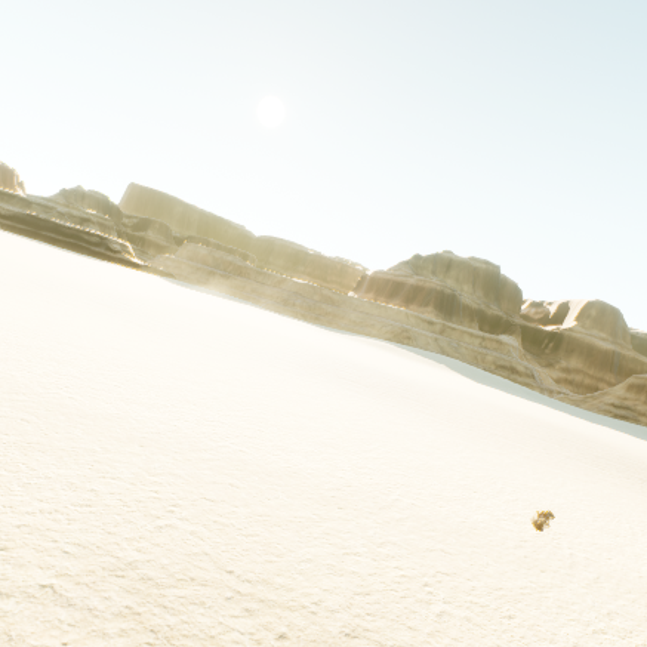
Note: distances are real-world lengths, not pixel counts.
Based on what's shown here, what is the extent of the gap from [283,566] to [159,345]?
14.7 m

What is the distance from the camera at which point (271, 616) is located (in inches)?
182

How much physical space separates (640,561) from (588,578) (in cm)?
295

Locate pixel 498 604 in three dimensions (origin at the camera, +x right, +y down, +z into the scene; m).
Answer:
(2.45, 4.01, 6.43)

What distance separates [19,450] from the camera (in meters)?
6.43

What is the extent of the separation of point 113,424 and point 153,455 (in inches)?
56.2

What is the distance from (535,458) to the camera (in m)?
19.8

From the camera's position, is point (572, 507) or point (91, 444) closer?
point (91, 444)

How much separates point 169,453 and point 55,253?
71.4m

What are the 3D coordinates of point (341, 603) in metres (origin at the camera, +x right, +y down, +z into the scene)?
(0.20, 3.33, 5.25)

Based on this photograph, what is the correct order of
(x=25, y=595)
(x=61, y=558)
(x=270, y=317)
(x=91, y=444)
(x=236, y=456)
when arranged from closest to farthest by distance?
(x=25, y=595), (x=61, y=558), (x=91, y=444), (x=236, y=456), (x=270, y=317)

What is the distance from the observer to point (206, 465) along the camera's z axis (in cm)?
807

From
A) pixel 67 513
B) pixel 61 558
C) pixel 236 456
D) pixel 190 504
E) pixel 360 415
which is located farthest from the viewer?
pixel 360 415

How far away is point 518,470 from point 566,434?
67.5ft

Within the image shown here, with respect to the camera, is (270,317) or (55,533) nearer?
(55,533)

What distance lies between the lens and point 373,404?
20659mm

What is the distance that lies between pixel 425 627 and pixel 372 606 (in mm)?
657

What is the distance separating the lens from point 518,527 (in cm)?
1012

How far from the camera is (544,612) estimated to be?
6.65m

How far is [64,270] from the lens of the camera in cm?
4285

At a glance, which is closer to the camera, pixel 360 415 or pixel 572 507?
pixel 572 507

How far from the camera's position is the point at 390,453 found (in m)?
13.0

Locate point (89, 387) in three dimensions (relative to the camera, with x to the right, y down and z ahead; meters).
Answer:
(-5.43, 1.52, 10.47)
